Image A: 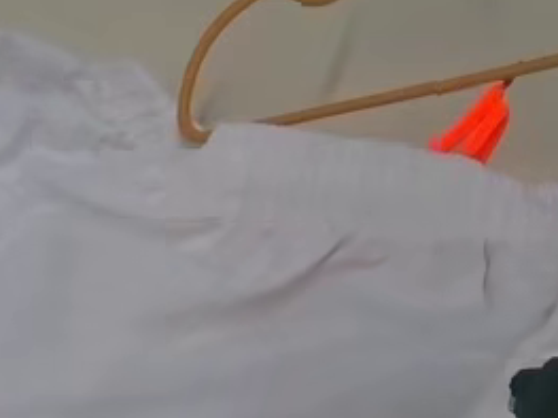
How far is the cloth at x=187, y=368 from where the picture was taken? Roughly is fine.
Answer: 235 mm
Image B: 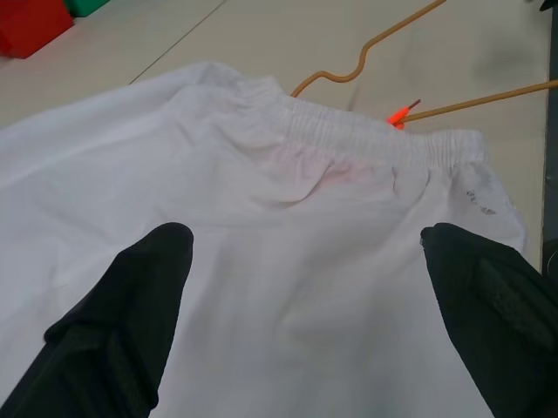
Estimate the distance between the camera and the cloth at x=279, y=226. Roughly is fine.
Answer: 223 mm
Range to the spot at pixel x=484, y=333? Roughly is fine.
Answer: 70 mm
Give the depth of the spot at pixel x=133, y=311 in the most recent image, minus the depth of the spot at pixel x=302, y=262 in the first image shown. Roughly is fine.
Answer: -198 mm
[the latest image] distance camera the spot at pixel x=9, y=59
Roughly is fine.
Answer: 459 mm
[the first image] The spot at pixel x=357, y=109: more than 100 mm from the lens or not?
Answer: yes
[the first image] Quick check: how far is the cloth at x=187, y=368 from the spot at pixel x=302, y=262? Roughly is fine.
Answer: 51 mm
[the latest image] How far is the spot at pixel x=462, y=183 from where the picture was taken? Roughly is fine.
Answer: 217 mm
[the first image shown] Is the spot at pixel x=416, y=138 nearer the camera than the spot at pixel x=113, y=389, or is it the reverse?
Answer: the spot at pixel x=113, y=389
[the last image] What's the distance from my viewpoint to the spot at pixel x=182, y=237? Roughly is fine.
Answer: 92 mm
